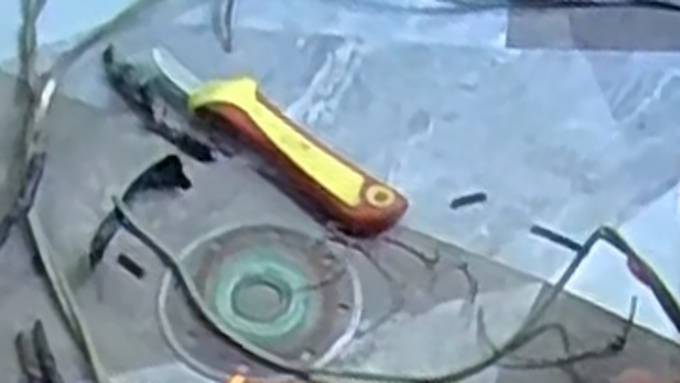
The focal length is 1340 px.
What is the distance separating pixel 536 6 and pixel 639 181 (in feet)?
0.426

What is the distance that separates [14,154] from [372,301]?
0.193 m

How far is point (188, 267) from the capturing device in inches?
25.34

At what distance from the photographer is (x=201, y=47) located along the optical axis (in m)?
0.733

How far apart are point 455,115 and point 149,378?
21.6cm

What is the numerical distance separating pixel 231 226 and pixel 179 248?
0.030 m

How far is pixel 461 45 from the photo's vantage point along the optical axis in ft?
2.458

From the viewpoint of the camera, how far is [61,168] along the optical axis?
2.239ft

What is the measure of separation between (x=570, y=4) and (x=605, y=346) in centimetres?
23.6

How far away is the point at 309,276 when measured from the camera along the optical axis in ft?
2.118

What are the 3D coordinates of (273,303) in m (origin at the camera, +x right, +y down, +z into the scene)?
(-0.031, 0.052, 0.636)

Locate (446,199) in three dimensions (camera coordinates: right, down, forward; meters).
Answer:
(0.054, 0.004, 0.679)

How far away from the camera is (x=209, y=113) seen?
0.693m

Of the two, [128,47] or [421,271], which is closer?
[421,271]

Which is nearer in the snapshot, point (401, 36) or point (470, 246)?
point (470, 246)

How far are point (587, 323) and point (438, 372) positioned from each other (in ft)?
0.281

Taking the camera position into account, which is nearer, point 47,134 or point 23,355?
point 23,355

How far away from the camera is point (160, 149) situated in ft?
2.259

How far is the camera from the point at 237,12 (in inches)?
29.82

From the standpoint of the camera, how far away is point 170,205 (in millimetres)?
667

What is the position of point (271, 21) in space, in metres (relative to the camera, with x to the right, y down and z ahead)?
(-0.038, -0.095, 0.753)
